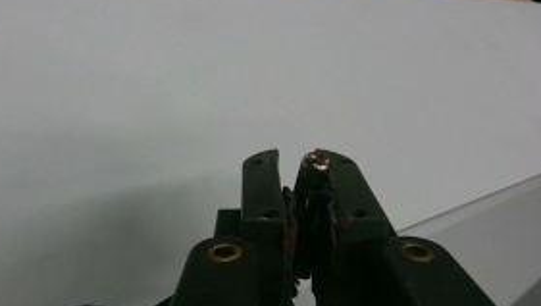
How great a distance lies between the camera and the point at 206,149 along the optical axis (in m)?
0.155

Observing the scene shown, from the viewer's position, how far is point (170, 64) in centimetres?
17.1

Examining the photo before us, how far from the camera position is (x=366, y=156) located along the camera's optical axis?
0.635 feet

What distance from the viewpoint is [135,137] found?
0.143m

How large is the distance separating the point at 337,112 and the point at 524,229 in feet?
0.385

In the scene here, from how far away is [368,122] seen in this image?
209 mm

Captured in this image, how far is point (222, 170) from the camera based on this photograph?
152 millimetres

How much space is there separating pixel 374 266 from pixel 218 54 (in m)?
0.136

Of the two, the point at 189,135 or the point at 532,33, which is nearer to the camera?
the point at 189,135

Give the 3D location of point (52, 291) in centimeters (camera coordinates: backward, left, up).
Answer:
(-10.5, 5.7, -3.7)

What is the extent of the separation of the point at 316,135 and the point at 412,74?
0.105 m

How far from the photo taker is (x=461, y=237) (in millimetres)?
192

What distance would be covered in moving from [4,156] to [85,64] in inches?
1.87

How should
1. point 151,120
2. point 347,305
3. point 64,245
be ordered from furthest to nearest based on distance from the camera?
point 151,120
point 64,245
point 347,305

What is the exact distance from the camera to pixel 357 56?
9.41 inches

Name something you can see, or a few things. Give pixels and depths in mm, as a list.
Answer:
- small metal pin [316, 158]: 101 mm

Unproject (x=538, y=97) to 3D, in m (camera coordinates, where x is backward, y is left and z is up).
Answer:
(-0.325, -0.203, 0.042)

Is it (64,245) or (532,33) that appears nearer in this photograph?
(64,245)
